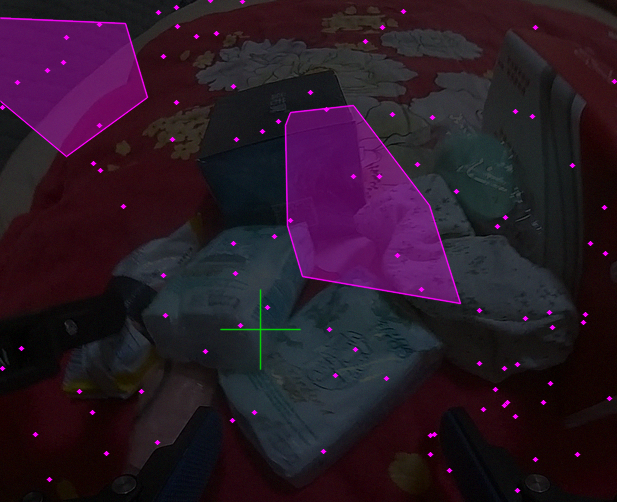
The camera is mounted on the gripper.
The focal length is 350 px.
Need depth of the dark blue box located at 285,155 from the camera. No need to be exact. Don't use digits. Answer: sixteen centimetres
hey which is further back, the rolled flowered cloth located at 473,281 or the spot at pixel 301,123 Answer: the spot at pixel 301,123
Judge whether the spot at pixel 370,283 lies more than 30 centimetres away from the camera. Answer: no
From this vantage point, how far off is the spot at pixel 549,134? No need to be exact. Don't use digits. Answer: twelve centimetres
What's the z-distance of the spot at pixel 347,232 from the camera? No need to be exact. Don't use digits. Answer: nineteen centimetres
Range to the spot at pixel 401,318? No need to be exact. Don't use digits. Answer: twelve centimetres
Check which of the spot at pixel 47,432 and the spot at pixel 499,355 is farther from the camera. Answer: the spot at pixel 47,432
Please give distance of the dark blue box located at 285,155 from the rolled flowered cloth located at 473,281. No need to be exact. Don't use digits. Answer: ten centimetres
